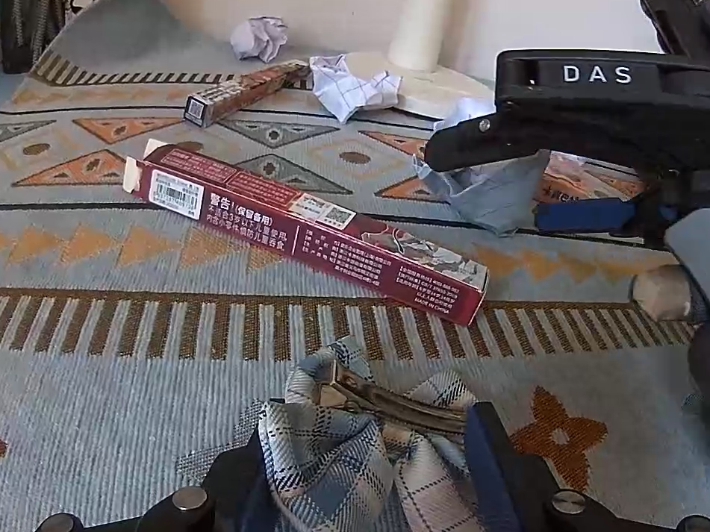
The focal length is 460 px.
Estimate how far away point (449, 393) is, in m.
0.14
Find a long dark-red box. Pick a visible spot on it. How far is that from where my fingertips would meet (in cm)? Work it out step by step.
Where the fingertips would meet: pixel (376, 414), depth ≈ 13.1 cm
Long dark-red box: pixel (309, 230), depth ≈ 17.5 cm
Forward = object depth - fingertip depth = 17.5 - 13.1 = 4.4 cm
Right of the fingertips ≈ -2.6 cm
Down from the fingertips ≈ -6.0 cm
Total distance = sqrt(forward^2 + right^2 + down^2) = sqrt(4.4^2 + (-2.6)^2 + (-6.0)^2) = 7.9 cm
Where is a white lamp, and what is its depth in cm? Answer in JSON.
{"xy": [429, 88], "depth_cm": 36.8}
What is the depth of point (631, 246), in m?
0.27
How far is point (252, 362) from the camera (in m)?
0.14
